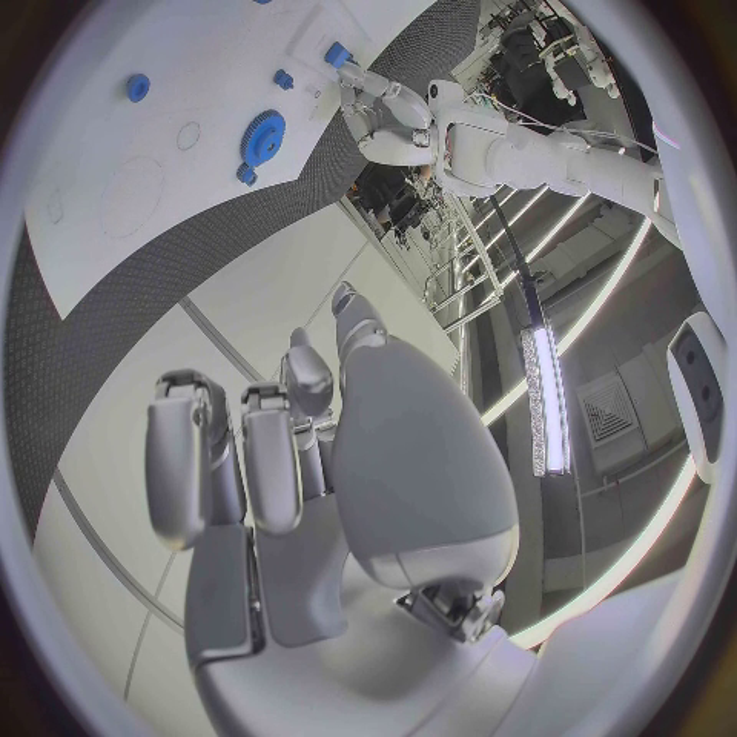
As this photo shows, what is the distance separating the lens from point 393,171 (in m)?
1.338

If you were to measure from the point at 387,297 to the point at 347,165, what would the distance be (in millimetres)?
767

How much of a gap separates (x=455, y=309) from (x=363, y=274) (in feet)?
6.135

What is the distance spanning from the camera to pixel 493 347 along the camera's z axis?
7.507ft

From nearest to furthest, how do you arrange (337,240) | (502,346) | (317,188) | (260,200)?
(260,200) < (317,188) < (337,240) < (502,346)

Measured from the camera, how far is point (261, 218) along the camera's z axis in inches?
12.89

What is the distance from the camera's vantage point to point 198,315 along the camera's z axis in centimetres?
78.0

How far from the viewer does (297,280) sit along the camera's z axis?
100.2 centimetres

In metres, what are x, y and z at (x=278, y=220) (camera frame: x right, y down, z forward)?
(-0.185, -0.264, 0.396)

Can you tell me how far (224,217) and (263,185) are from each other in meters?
0.072

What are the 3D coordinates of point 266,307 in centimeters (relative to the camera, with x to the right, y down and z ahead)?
(-47.3, -23.9, 95.1)

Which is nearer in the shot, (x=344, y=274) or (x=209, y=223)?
(x=209, y=223)

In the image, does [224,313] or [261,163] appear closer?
[261,163]

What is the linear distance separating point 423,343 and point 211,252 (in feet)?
3.882

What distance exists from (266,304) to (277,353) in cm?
20.7

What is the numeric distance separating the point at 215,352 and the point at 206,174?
0.892 m

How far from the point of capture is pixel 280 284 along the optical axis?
37.97 inches

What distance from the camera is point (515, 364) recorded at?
1.989 m

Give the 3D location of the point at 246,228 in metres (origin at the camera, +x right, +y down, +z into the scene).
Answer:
(-0.205, -0.200, 0.303)

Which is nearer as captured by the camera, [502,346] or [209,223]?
[209,223]

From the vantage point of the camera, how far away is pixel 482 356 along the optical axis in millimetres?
2355

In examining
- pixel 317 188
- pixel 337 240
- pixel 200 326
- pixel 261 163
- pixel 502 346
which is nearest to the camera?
pixel 261 163

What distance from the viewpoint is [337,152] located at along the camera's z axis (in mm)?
352
